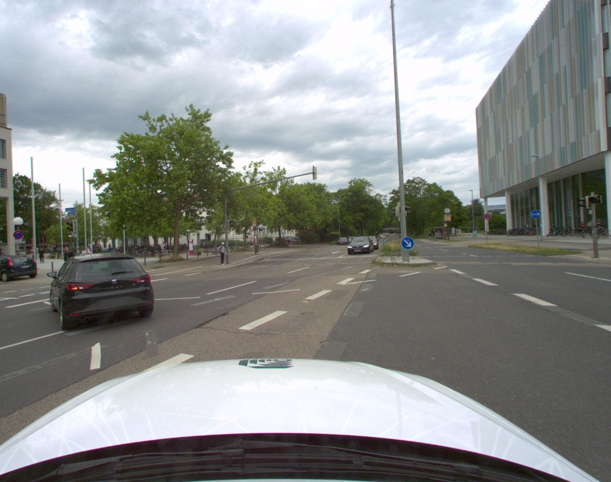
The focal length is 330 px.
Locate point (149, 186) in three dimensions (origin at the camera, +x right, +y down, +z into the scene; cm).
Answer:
(-1160, -396, 2256)

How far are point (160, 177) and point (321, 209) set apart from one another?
4345 centimetres

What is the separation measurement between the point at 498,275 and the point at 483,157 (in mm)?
72385

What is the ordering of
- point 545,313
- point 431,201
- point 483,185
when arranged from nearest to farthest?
point 545,313, point 483,185, point 431,201

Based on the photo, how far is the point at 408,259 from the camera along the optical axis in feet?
65.3

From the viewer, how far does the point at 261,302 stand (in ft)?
26.8

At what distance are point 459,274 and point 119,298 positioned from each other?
11703 mm

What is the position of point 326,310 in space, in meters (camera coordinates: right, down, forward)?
(0.37, 1.45, 7.00)

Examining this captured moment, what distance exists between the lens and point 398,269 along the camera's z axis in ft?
49.0

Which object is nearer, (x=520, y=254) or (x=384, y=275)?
(x=384, y=275)

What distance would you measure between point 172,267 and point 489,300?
63.0 feet

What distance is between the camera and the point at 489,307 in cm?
712

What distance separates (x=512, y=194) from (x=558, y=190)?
7.95m

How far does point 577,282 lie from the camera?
10633 millimetres

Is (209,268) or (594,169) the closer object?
(209,268)

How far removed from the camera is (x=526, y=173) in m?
52.9

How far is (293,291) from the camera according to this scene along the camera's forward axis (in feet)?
31.9

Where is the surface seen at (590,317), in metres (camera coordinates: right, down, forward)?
(4.81, 1.30, 6.41)

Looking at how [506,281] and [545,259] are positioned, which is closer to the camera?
[506,281]

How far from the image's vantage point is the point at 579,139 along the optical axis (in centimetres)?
3844

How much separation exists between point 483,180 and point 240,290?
78.3m

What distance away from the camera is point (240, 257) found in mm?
28148

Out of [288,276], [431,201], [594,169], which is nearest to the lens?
[288,276]
